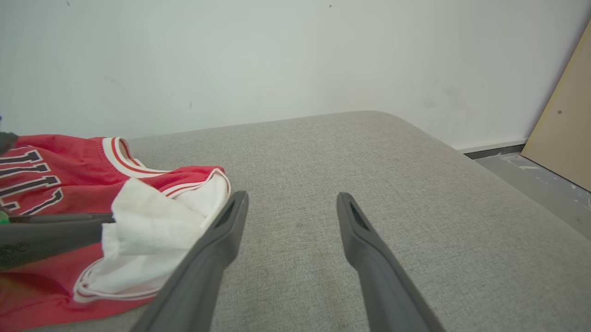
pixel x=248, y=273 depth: 0.170 metres.
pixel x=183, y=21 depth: 0.477 metres.
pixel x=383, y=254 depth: 0.072 metres.
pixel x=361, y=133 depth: 0.364 metres.
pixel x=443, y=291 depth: 0.155 metres.
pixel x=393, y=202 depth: 0.226 metres.
